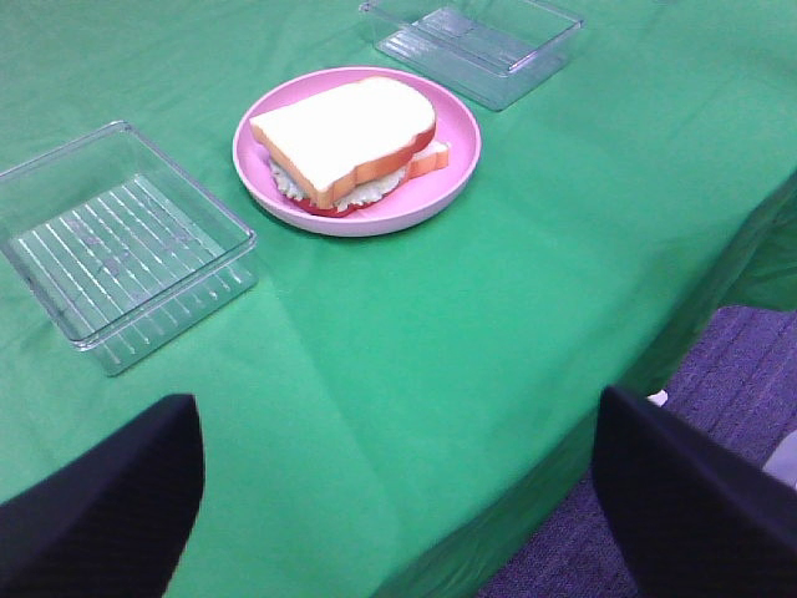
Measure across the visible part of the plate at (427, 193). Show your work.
Real size ≈ 20.7 cm
Opposite edges: (233, 151), (480, 151)
Size in pixels = 480 - 233 = 247 px
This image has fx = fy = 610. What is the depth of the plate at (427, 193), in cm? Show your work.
Distance = focal length × real size / size in pixels = 610 × 20.7 / 247 = 51.1 cm
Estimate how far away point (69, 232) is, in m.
0.498
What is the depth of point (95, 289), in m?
0.458
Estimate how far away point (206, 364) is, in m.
0.416
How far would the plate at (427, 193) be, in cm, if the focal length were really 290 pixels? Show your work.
Distance = focal length × real size / size in pixels = 290 × 20.7 / 247 = 24.3 cm
